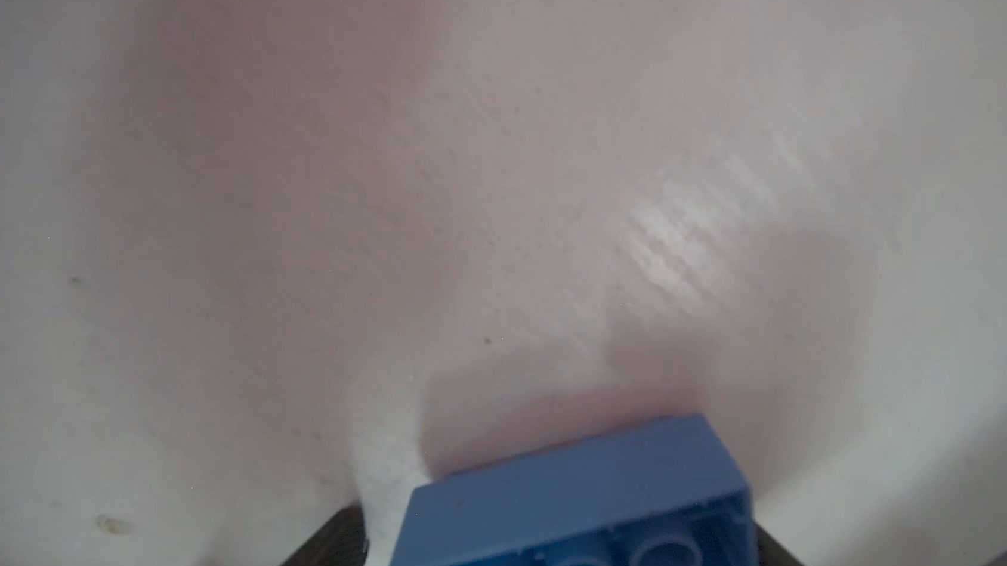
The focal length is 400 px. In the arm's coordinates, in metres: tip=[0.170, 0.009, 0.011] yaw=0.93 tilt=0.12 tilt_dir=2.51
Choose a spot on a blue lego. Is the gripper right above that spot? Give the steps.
Blue lego: at (584, 547)
Spot straight below the gripper: (532, 529)
Error right in the picture ≈ 0.010 m
Error up in the picture ≈ 0.017 m (measured in the arm's xy plane; from this camera angle, the point appears below the landing spot)
Picture right, in the arm's axes = (cos(yaw), sin(yaw)) = (cos(0.93), sin(0.93)) = (0.598, 0.802)
Picture up, in the arm's axes = (-sin(yaw), cos(yaw)) = (-0.802, 0.598)
Move = error right · picture right + error up · picture up = 0.010 · (0.598, 0.802) + 0.017 · (-0.802, 0.598) = (-0.008, 0.018) m
Goal = tip + move = (0.170, 0.009) + (-0.008, 0.018) = (0.162, 0.027) m
Length of the move = √((-0.008)² + 0.018²) = 0.01970 m
Lined up (within 0.02 m)? 0.01970 < 0.02, so yes
